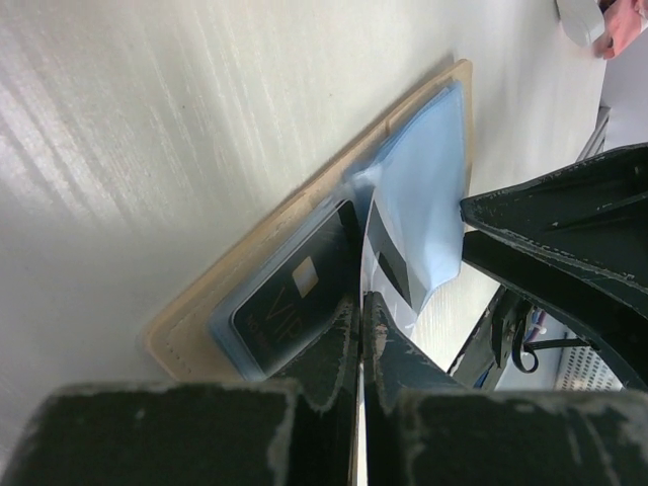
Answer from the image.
<question>What is the true 3D distance from the point at <53, 351> to the point at <345, 152>?</question>
<answer>9.3 cm</answer>
<question>Need the closer of the point at <53, 351> and the point at <342, 192> to the camera.</question>
<answer>the point at <53, 351></answer>
<question>29 cm — is the point at <345, 152> closer than that to the camera? (Y/N)</question>
<answer>Y</answer>
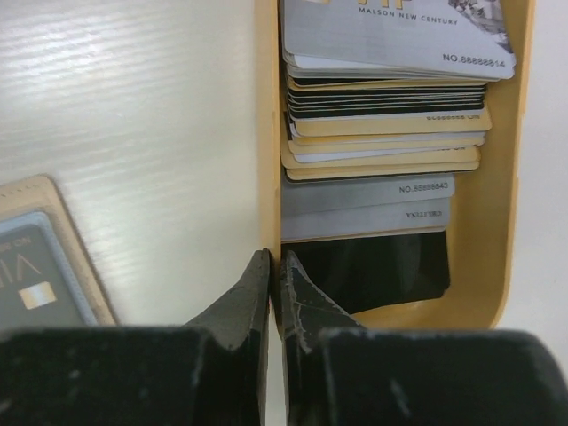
<question>What is the true 3D distance from the point at <364, 265> to the point at <81, 81>?</question>
<answer>14.3 cm</answer>
<question>Need the closer of the point at <404, 138> and the point at <272, 104> to the camera.</question>
<answer>the point at <272, 104></answer>
<question>12 cm — is the point at <364, 265> closer than that to the camera? (Y/N)</question>
<answer>N</answer>
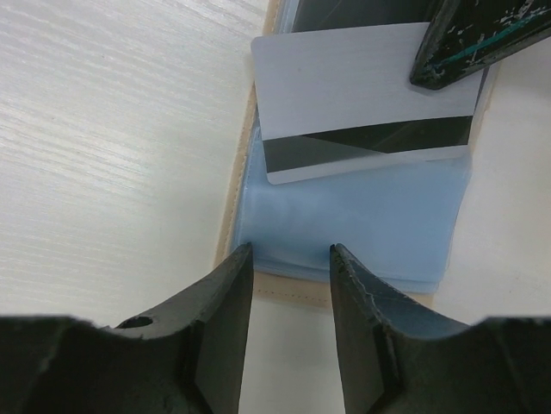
<question>What is the true 3D distance from the point at <458, 215> to the point at <401, 28>?</question>
<answer>8.9 cm</answer>
<question>Need the closer of the point at <362, 297> and the point at <318, 59> to the camera.</question>
<answer>the point at <362, 297></answer>
<question>22 cm — is the point at <458, 215> closer than that to the camera? (Y/N)</question>
<answer>Y</answer>
